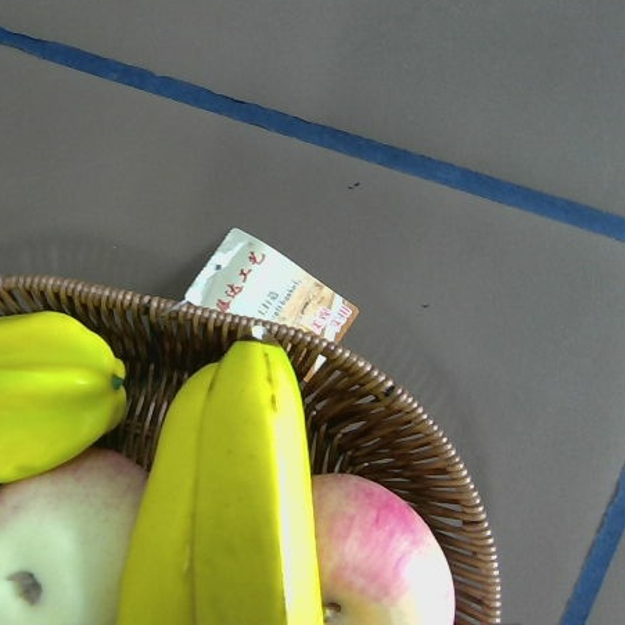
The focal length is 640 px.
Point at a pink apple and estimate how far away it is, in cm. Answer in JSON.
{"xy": [385, 573], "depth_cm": 22.3}
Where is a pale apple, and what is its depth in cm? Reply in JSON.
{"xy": [47, 555], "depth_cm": 24.3}
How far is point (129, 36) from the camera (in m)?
0.315
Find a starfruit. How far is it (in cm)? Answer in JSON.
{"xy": [10, 395], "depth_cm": 25.1}
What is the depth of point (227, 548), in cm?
20.6
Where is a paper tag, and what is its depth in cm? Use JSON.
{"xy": [247, 279], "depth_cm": 29.8}
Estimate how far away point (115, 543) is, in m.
0.250
